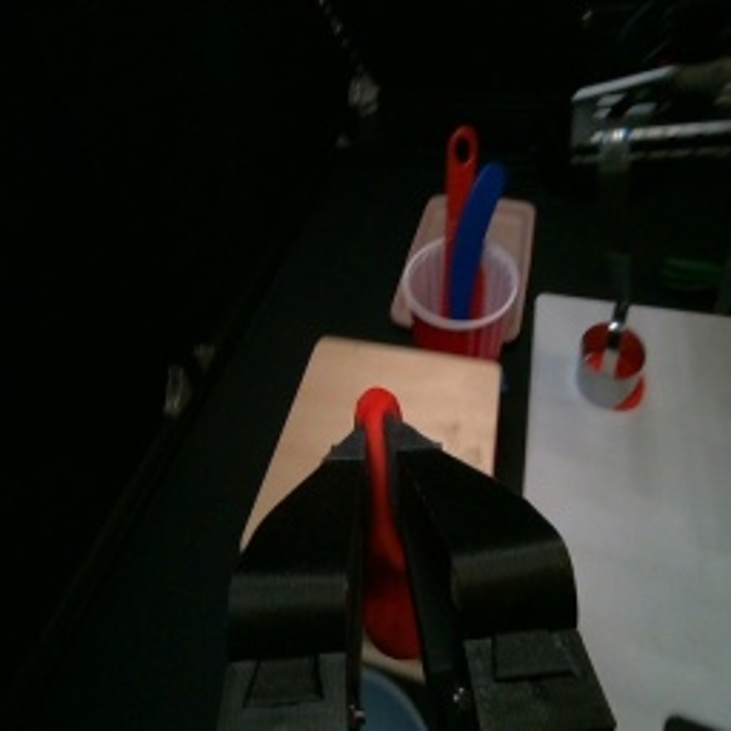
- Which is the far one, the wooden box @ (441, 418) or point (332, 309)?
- Point (332, 309) is farther.
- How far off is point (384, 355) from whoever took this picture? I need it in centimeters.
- Roughly 36.6 cm from the viewpoint.
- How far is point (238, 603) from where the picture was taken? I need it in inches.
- 2.8 in, roughly.
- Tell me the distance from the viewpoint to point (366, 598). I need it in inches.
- Point (366, 598) sits about 5.3 in away.
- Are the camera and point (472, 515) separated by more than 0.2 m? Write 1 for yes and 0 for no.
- 0
